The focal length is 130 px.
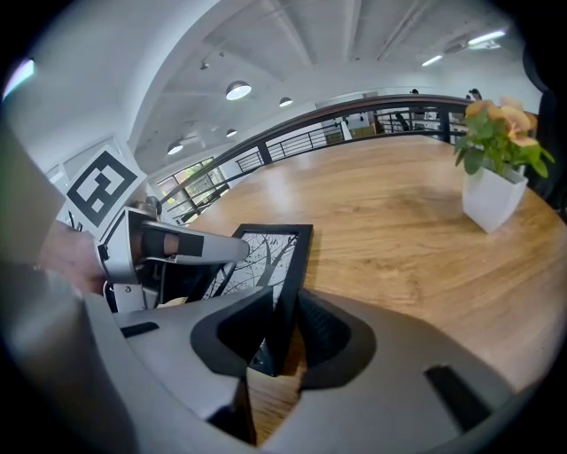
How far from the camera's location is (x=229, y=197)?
0.50 metres

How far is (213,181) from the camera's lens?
567.3cm

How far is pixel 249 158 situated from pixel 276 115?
230.0cm

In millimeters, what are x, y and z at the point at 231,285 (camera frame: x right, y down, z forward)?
(-58, 68, 133)

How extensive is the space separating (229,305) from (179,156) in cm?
580.6

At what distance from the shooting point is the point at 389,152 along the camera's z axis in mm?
335

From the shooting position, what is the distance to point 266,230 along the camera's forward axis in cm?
16.3

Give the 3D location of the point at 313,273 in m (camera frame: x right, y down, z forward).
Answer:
(0.028, 0.049, 0.127)

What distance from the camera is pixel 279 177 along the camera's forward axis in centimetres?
45.5

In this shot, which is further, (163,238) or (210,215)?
(210,215)

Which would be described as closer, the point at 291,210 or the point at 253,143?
the point at 291,210

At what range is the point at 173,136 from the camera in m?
3.06

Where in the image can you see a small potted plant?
[496, 176]

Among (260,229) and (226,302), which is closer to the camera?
(226,302)

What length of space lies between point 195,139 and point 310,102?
457.5 centimetres

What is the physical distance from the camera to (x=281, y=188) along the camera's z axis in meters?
0.36

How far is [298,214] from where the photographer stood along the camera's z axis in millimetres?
224

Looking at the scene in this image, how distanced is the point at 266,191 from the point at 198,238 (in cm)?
29.8
